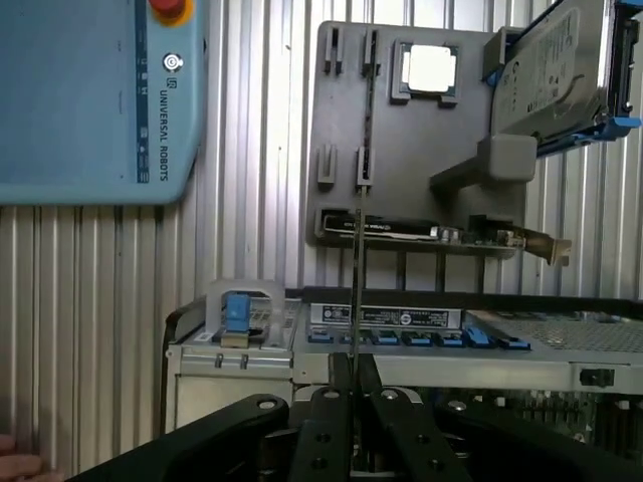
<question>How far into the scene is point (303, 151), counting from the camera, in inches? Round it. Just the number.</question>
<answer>15</answer>
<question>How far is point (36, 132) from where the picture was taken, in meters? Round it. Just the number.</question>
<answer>0.35</answer>
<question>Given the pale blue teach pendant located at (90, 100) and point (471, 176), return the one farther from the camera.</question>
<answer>pale blue teach pendant located at (90, 100)</answer>
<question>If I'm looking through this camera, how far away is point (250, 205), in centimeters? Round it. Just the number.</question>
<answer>39</answer>
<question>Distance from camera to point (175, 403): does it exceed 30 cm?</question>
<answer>No.</answer>
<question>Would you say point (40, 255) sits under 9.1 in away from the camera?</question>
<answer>No.</answer>
